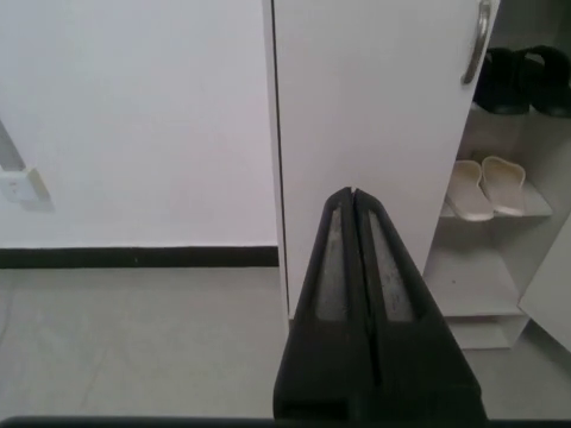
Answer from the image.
Work out how far the surface at (510,23) is from the camera's viewpoint.
A) 129 cm B) 27 cm C) 59 cm
Answer: C
Assess if the surface at (7,182) is at a larger distance from the camera than the surface at (318,32).
A) No B) Yes
Answer: B
Find the depth of the surface at (545,391).
A) 70 cm B) 213 cm C) 122 cm
Answer: A
Let me know the depth of the surface at (563,266).
A) 57 cm B) 29 cm
Answer: A
Find which of the surface at (388,112) and the surface at (261,133) lies farther from the camera.
A) the surface at (261,133) B) the surface at (388,112)
Answer: A
How far is the surface at (261,133) to the surface at (510,23)?
A) 45 cm B) 91 cm
Answer: A
The surface at (7,182) to the surface at (388,112), how far?
A) 73 cm B) 37 cm C) 144 cm D) 19 cm
Answer: A
